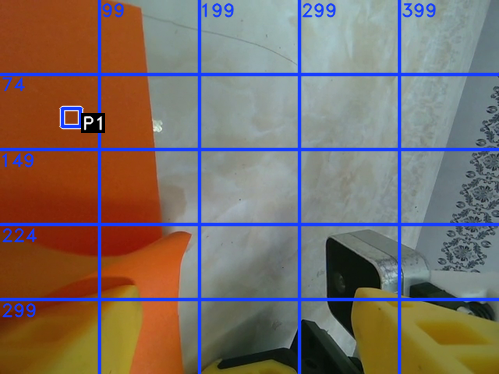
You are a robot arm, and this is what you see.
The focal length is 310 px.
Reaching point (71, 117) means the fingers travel 1.5 in to the left, 2.2 in up and 0.1 in back.
